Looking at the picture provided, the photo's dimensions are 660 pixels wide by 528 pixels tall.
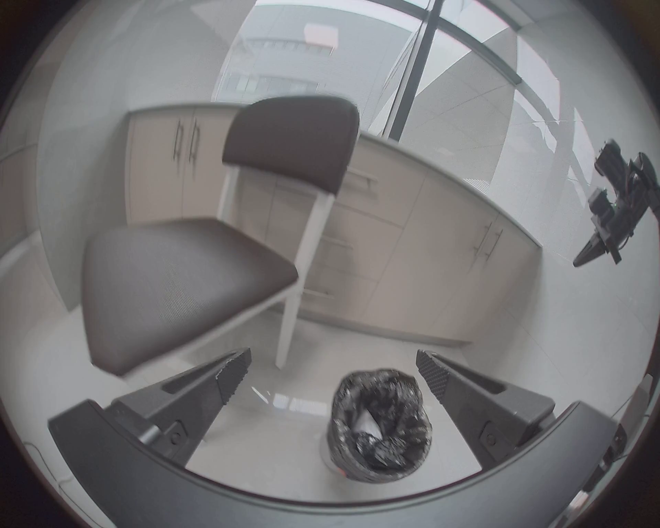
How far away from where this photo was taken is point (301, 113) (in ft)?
0.98

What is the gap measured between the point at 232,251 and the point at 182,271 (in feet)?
0.38

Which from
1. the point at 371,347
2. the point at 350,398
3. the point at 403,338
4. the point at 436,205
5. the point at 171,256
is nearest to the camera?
the point at 171,256

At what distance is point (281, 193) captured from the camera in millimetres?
536

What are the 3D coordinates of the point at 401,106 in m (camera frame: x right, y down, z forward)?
(0.375, -0.839, 0.710)

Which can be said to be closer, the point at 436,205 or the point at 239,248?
the point at 239,248

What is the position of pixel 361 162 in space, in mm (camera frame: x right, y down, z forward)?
(93, -304, 486)

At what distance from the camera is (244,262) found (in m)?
0.32

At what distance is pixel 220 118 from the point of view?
0.41m

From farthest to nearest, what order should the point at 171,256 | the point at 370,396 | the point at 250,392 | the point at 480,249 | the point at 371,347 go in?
the point at 371,347 > the point at 480,249 > the point at 250,392 > the point at 370,396 > the point at 171,256

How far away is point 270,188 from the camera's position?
530 mm

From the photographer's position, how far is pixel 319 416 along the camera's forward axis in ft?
1.51

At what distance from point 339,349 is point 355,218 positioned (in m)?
0.56

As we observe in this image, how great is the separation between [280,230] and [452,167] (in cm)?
112.0

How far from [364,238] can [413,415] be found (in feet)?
1.77

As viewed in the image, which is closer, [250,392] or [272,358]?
[250,392]

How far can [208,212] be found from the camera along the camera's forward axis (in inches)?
22.25

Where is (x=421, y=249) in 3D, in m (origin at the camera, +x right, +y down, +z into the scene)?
(0.334, -0.051, 0.611)

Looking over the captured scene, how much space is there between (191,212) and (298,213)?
431 mm

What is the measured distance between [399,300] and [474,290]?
0.39 metres

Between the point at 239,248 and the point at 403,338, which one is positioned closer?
the point at 239,248

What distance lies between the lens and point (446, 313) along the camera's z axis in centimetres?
74.7

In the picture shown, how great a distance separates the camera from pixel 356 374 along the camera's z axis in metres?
0.39
